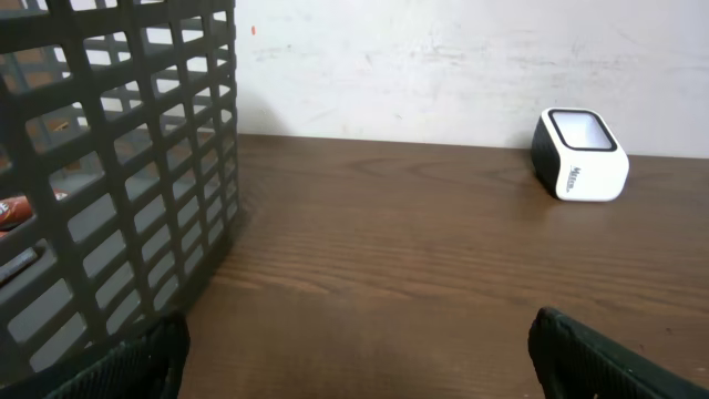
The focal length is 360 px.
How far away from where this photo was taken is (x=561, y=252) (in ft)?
1.243

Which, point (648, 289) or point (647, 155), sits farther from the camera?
point (647, 155)

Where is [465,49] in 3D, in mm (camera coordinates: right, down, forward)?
(159, -220, 521)

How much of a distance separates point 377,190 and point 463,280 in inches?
7.01

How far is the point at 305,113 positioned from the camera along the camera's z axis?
585 mm

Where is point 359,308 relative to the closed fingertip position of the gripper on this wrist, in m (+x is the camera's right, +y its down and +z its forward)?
(0.003, 0.059, 0.214)

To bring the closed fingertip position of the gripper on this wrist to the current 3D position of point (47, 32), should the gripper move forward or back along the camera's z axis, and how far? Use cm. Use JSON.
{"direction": "forward", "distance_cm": 3.3}

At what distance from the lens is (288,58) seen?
0.539 metres

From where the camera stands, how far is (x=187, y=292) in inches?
11.80

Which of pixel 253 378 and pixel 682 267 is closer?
pixel 253 378

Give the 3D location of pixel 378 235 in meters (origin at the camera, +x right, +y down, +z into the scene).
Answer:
(0.024, 0.038, 0.394)

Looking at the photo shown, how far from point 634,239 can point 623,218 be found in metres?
0.043

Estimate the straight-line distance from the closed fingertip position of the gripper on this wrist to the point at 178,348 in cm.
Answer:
4.8

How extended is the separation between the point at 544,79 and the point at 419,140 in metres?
0.206

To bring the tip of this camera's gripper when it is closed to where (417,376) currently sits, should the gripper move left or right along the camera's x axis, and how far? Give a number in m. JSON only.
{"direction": "right", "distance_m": 0.045}

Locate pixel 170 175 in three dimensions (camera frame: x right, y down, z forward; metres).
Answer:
(-0.119, -0.016, 0.229)

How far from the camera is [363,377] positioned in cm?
25.7

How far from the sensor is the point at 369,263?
0.358 m

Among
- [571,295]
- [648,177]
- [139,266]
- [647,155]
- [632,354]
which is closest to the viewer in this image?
[632,354]

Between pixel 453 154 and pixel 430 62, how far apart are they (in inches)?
5.65

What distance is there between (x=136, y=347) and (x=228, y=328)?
22.8 cm

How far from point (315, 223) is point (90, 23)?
0.290 m

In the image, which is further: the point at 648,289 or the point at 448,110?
the point at 448,110

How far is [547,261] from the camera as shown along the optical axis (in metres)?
0.367

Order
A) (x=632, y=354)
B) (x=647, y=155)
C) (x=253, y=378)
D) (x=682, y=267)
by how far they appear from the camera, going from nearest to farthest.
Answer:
(x=632, y=354), (x=253, y=378), (x=682, y=267), (x=647, y=155)

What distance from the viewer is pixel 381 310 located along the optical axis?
1.013 feet

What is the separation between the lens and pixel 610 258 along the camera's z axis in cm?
37.3
